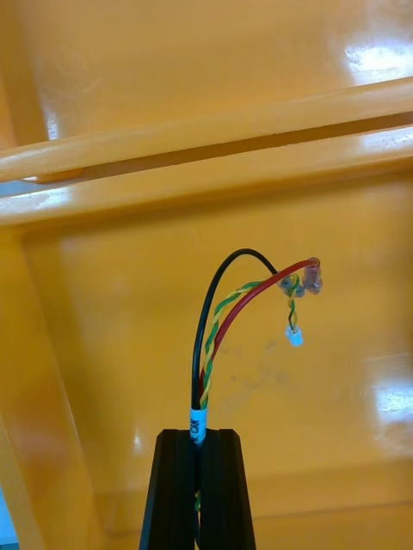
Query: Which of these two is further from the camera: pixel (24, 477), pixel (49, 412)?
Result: pixel (49, 412)
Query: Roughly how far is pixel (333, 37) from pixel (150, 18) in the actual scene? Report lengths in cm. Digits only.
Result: 11.4
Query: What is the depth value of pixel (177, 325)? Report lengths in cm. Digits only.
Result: 24.8
